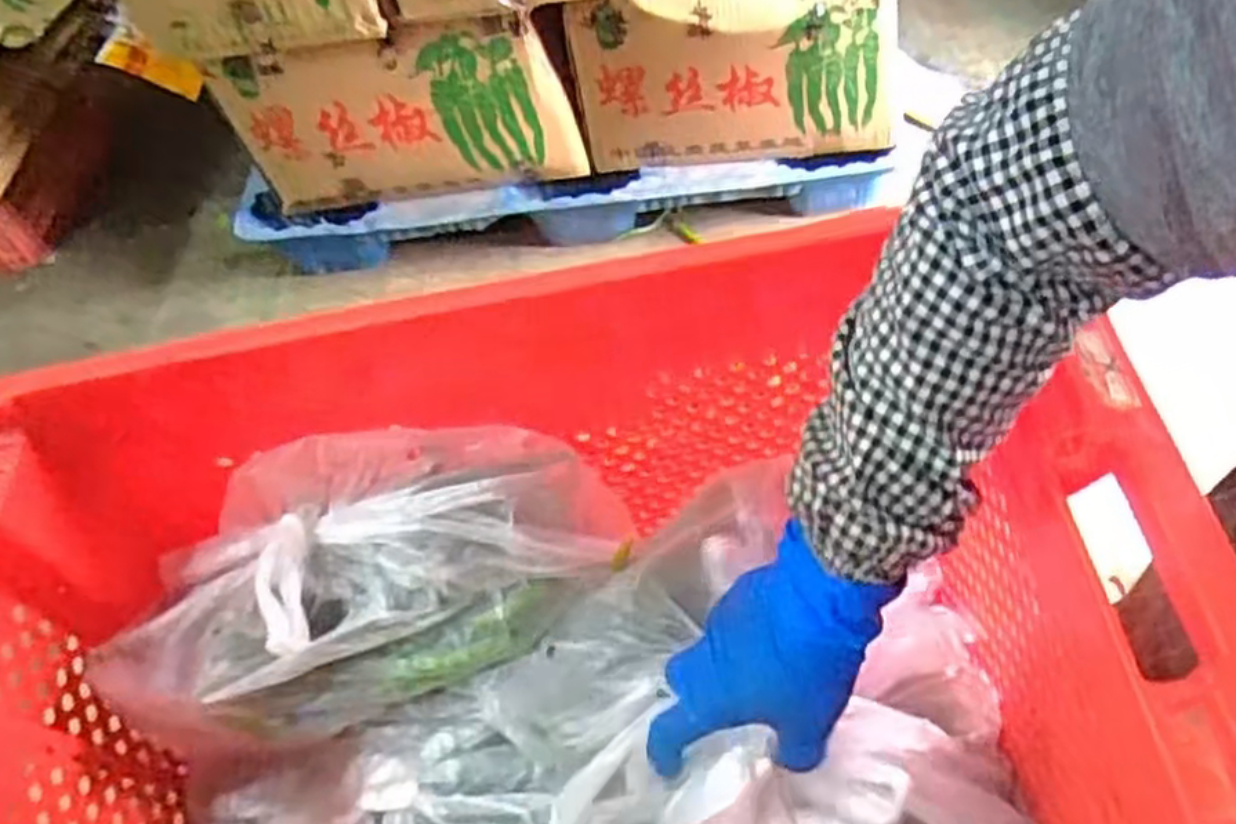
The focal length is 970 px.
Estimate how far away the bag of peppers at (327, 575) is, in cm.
57.0
